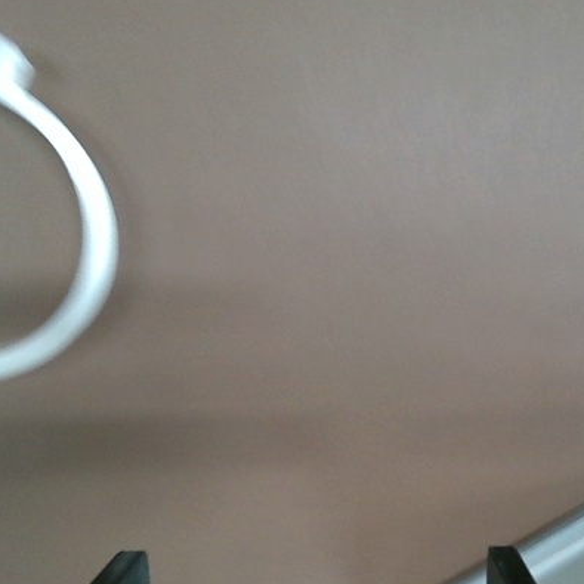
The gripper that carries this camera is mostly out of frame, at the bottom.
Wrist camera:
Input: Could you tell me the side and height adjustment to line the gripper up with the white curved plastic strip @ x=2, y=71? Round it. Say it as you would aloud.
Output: Seven inches left and seven inches up.
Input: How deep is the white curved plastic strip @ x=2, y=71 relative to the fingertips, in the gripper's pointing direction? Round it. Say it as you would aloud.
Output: Five inches.
